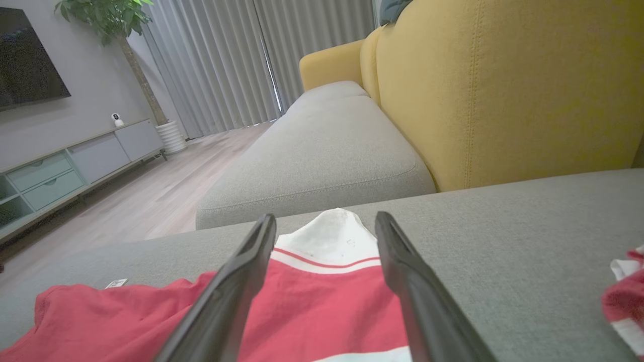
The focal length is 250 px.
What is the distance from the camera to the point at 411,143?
2.323 ft

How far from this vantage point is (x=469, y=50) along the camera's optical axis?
0.351 meters

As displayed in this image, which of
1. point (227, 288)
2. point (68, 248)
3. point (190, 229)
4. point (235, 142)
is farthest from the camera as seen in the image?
point (235, 142)

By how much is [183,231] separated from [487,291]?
1.337 metres

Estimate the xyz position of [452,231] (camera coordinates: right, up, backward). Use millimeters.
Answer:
(131, -30, -249)

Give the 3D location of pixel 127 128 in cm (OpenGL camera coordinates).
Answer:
(-196.9, 73.1, -245.2)

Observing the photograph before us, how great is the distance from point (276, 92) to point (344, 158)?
132.49 inches

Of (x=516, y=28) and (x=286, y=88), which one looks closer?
(x=516, y=28)

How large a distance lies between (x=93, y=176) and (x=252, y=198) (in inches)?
93.97

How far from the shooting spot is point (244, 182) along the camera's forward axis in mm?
590

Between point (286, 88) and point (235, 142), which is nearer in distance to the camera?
point (235, 142)

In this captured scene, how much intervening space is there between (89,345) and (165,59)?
4.202 meters

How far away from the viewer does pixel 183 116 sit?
3742 mm

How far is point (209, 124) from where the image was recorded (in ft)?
12.481

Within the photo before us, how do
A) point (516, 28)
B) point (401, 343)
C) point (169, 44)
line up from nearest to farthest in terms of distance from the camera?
point (401, 343), point (516, 28), point (169, 44)

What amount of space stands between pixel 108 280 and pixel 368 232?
34.6 cm

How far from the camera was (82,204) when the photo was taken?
213.3cm

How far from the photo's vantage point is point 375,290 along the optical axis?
18.8 cm

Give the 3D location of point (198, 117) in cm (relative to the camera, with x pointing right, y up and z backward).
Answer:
(-188.1, 127.1, -375.1)

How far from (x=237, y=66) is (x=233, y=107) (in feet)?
1.859

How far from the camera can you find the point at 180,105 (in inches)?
143.46

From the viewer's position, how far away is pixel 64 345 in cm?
22.1

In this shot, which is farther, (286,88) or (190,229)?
(286,88)
